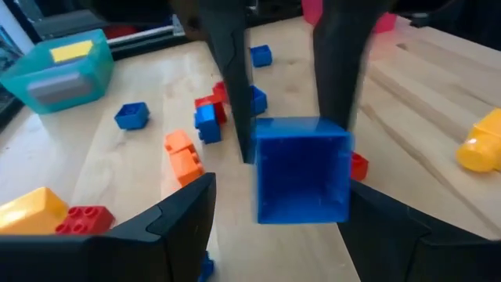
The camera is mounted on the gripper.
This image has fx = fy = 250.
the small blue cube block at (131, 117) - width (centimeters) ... 4
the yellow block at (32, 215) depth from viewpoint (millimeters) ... 209
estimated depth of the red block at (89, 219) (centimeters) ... 21
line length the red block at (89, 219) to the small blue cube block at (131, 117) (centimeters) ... 15
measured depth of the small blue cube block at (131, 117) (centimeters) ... 32
